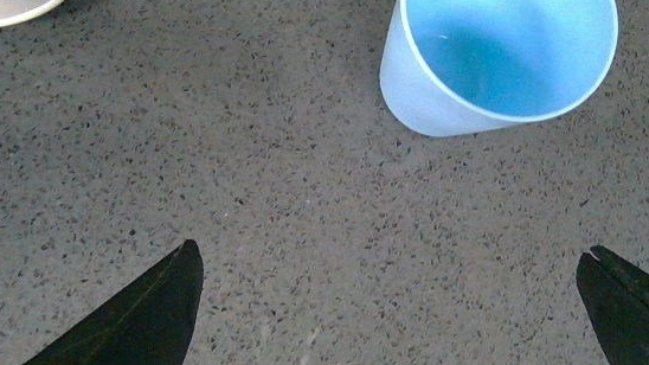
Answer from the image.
Distance between end-effector fingertips and the cup at (503, 32)?
A) 147 mm B) 31 mm C) 67 mm D) 14 mm
A) 147 mm
